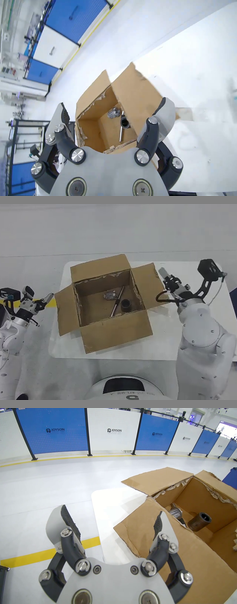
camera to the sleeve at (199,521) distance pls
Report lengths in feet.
In this image, the depth of the sleeve at (199,521) is roughly 1.0ft.
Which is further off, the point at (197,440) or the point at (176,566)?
Depth comparison of the point at (197,440) and the point at (176,566): the farther is the point at (197,440).
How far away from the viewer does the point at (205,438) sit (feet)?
The point at (205,438) is at a depth of 10.5ft.
